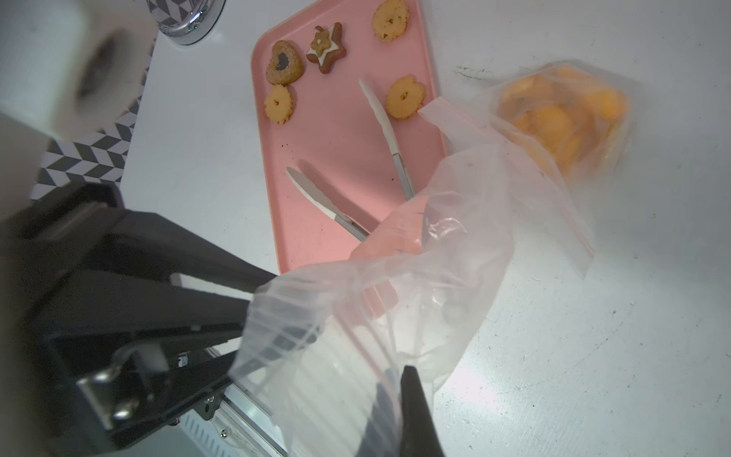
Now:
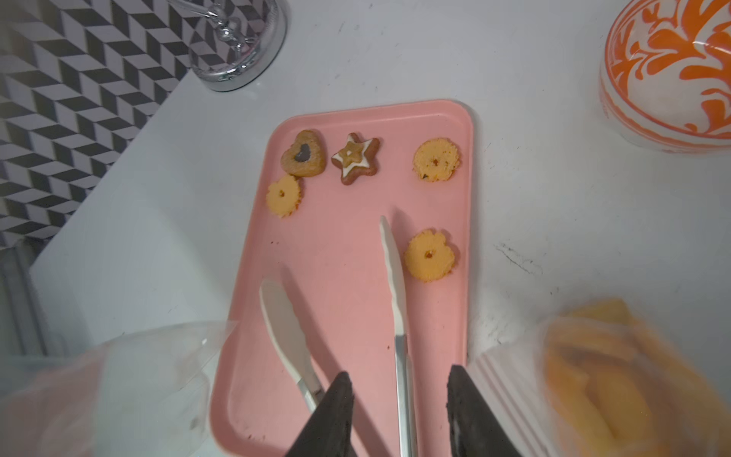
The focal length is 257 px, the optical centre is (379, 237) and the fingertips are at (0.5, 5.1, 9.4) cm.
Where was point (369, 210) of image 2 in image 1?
[349, 86]
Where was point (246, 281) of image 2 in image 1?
[274, 181]
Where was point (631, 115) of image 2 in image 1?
out of view
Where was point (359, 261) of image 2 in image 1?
[353, 128]
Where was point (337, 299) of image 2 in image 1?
[345, 163]
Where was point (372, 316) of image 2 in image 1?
[374, 165]
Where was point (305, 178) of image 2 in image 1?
[291, 84]
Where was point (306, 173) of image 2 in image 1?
[290, 78]
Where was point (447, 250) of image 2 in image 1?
[416, 86]
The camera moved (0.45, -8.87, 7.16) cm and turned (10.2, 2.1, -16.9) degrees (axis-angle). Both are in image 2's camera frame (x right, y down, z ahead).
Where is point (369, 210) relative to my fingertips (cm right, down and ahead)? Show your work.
Same point in image 1: (349, 86)
Lens distortion: small, but non-square pixels can throw off triangulation
Depth by eye ≈ 24.4 cm
Right of the camera ≈ -1.0 cm
Down from the camera ≈ -2.4 cm
From the fingertips = (right, down, depth) - fingertips = (-1.0, -2.4, 24.4) - (0.5, 5.1, 9.4) = (-1.5, -7.5, 15.0) cm
Would closing now pinch that exact spot? no
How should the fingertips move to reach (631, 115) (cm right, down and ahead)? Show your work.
Same point in image 1: out of view, so can't triangulate
Depth by eye ≈ 17.5 cm
Right of the camera ≈ 17.1 cm
Down from the camera ≈ -7.8 cm
From the fingertips = (right, down, depth) - fingertips = (17.1, -7.8, 17.5) - (0.5, 5.1, 9.4) = (16.6, -12.9, 8.1) cm
Would closing now pinch that exact spot? no
